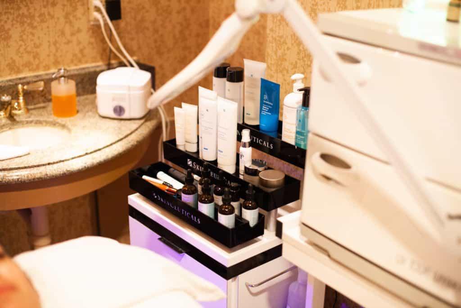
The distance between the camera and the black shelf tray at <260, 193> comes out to 2.06 meters.
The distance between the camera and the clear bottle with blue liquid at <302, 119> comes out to 2.05 meters.
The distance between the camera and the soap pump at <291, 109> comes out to 2.08 meters.
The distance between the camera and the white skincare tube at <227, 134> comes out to 2.14 meters.
